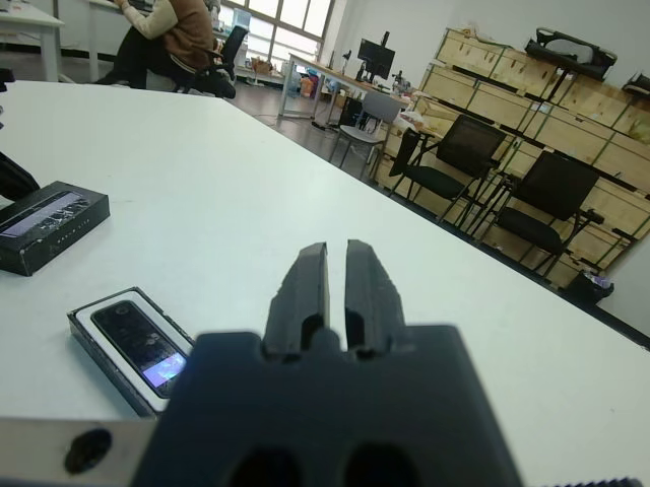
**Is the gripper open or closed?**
Nearly closed

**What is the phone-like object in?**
The phone-like object is in an open box on the white table.

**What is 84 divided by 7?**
It's 12

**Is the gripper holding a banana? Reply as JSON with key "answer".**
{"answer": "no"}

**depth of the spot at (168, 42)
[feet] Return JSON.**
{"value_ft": 6.0}

